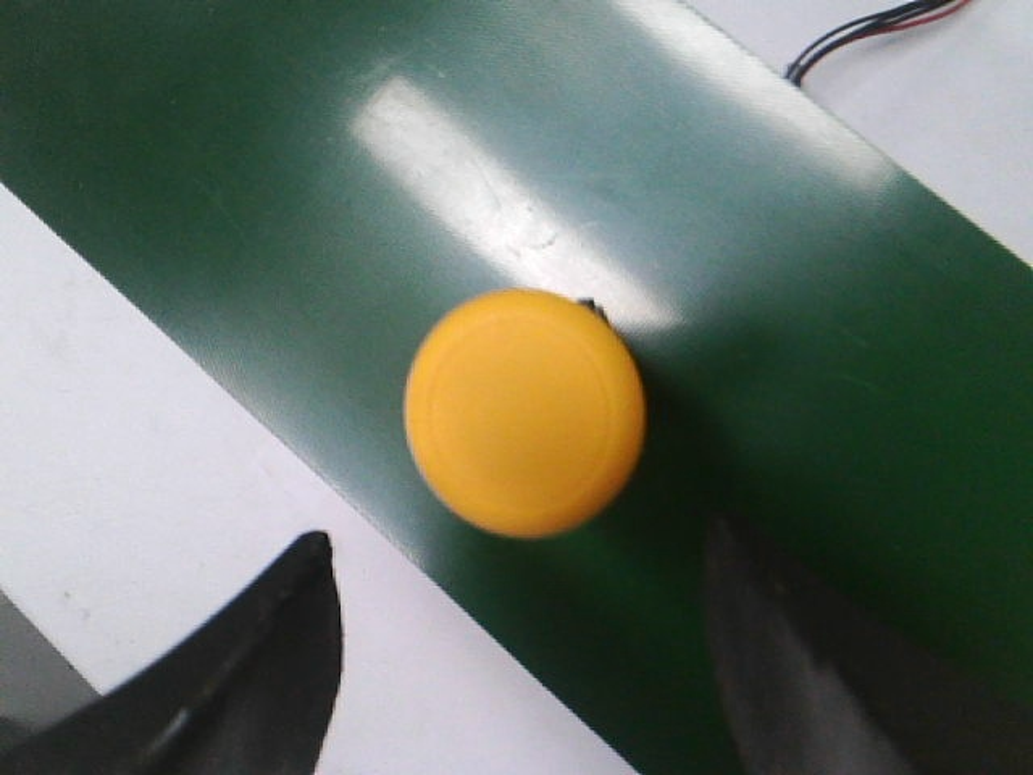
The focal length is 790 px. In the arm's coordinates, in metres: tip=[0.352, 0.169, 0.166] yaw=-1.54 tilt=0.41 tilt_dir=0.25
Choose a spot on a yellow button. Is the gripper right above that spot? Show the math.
Yellow button: at (525, 402)
Spot straight below the gripper: (561, 511)
Error right in the picture ≈ -0.001 m
Error up in the picture ≈ 0.027 m
Picture right, in the arm's axes = (cos(yaw), sin(yaw)) = (cos(-1.54), sin(-1.54)) = (0.031, -1.000)
Picture up, in the arm's axes = (-sin(yaw), cos(yaw)) = (1.000, 0.031)
Move = error right × picture right + error up × picture up = -0.001 × (0.031, -1.000) + 0.027 × (1.000, 0.031) = (0.027, 0.002) m
New position = tip + move = (0.352, 0.169) + (0.027, 0.002) = (0.379, 0.171) m
Length of the move = √(0.027² + 0.002²) = 0.027 m
Lined up (within 0.02 m)? 0.027 ≥ 0.02, so no
